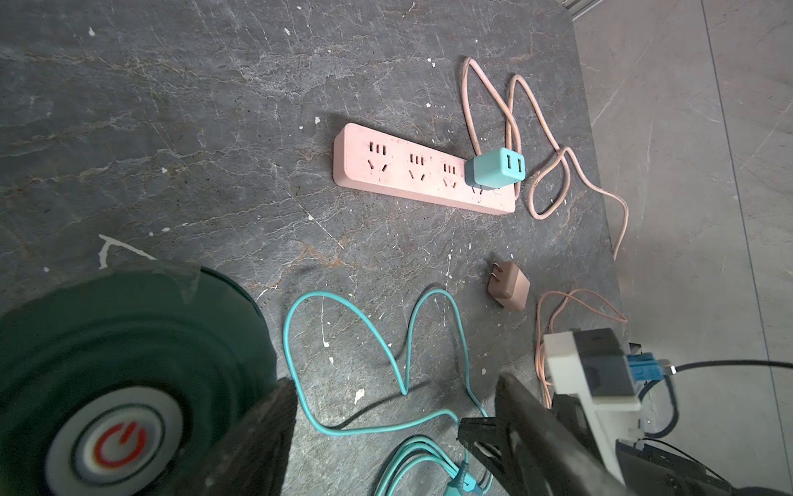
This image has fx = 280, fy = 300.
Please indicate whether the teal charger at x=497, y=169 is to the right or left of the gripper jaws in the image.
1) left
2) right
2
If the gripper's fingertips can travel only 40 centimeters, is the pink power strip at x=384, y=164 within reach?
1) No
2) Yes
2
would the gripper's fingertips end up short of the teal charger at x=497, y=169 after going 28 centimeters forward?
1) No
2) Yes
1
